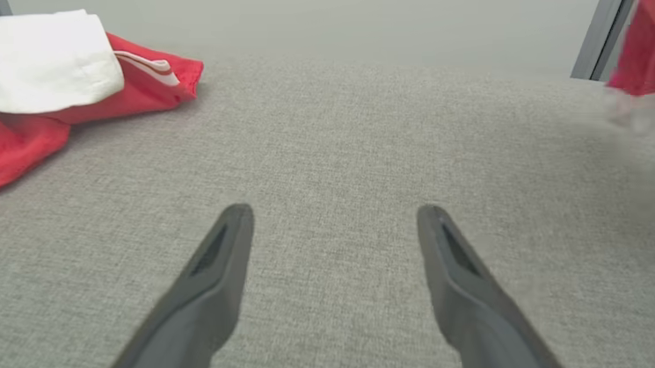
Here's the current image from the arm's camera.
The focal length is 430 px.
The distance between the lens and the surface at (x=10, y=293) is 181 millimeters.
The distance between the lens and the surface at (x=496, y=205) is 212 millimeters.
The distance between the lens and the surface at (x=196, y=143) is 262 millimeters.
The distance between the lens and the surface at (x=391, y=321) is 165 millimeters.
